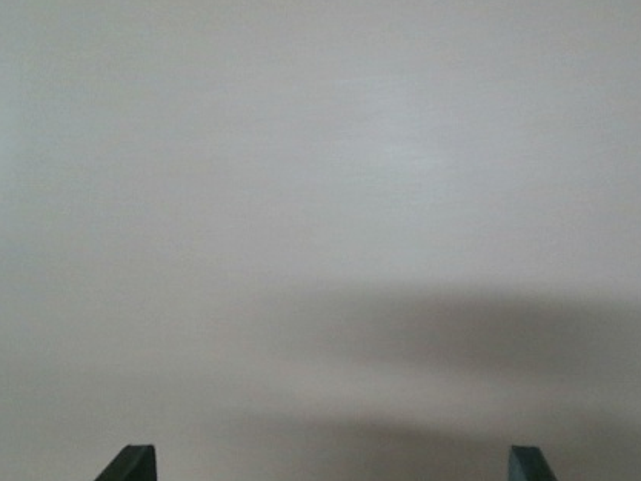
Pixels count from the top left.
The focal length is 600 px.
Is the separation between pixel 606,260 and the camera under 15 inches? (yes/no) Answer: Yes
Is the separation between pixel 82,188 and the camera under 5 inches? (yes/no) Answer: No
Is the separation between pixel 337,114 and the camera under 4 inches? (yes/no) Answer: No
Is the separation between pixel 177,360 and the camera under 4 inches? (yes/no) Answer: No
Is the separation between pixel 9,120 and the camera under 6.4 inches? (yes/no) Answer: No
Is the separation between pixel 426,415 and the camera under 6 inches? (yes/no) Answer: No
